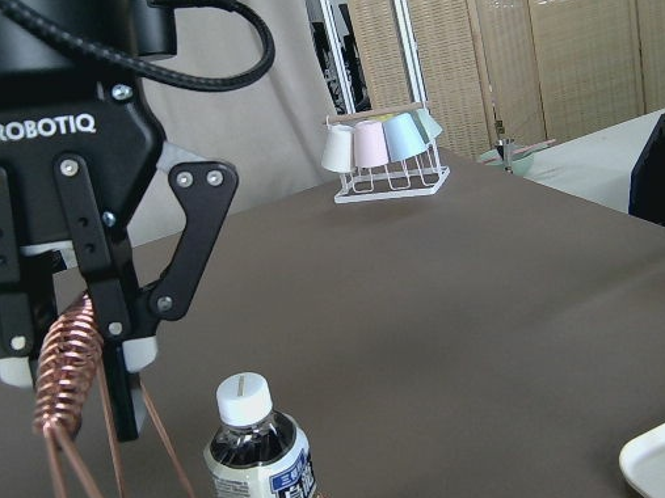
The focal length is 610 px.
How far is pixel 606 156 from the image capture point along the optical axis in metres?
1.447

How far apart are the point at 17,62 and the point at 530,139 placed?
2.214m

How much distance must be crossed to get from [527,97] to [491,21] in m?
0.361

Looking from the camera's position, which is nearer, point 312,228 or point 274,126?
point 312,228

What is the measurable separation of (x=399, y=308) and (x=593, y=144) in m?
0.971

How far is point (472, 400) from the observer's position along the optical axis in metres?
0.624

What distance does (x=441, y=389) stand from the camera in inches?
25.67

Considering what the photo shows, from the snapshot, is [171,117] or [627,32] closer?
[171,117]

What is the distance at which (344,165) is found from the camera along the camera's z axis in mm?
1251

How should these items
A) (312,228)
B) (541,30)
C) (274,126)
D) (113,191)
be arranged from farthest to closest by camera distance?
1. (541,30)
2. (274,126)
3. (312,228)
4. (113,191)

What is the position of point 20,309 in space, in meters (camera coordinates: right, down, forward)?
(-0.108, 0.021, 0.208)

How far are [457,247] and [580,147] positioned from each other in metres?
0.780

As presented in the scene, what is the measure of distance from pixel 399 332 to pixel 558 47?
1807 millimetres

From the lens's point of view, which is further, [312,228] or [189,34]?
[189,34]

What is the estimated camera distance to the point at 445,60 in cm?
191.7

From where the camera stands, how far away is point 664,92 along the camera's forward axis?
2.318 metres

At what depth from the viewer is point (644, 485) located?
1.573 ft

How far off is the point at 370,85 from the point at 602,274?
1364 millimetres

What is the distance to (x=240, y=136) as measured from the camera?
1987mm

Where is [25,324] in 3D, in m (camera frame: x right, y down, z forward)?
(-0.107, 0.026, 0.209)

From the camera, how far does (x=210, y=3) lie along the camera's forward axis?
27.8cm

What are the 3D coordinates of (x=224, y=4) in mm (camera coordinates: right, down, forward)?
(-50, -114, 276)

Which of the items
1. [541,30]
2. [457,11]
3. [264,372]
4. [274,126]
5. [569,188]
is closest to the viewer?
[264,372]
